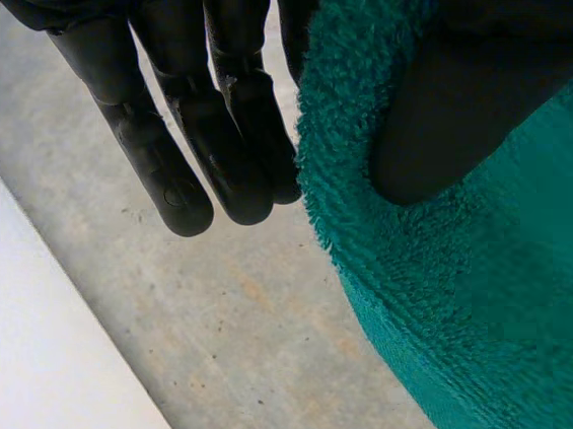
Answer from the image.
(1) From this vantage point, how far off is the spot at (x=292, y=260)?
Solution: 58 cm or so.
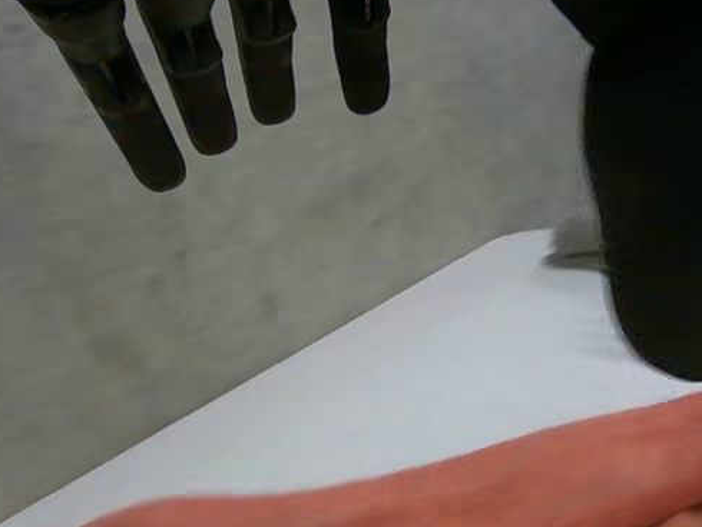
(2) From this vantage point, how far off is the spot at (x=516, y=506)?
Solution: 26 cm or so.
